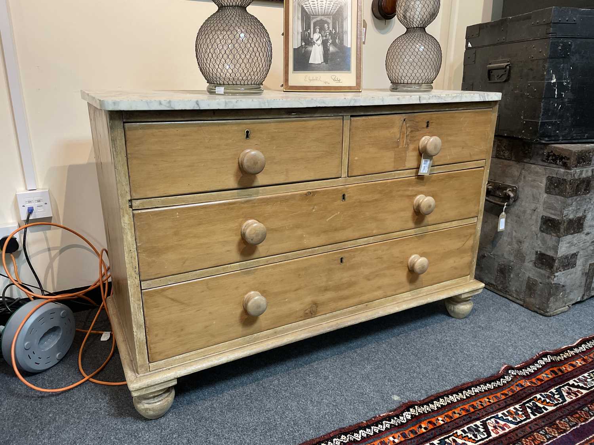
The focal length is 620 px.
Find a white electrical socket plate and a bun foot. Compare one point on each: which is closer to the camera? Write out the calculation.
White electrical socket plate: pixel (35, 203), depth ≈ 185.7 cm
Bun foot: pixel (154, 403), depth ≈ 151.0 cm
Comparison: 151.0 < 185.7
Answer: bun foot
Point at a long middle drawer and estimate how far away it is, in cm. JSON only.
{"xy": [295, 220], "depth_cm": 157.1}
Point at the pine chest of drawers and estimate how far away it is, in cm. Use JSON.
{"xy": [281, 218], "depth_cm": 155.0}
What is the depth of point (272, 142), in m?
1.485
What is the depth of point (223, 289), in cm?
152.9
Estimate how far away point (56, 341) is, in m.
1.716
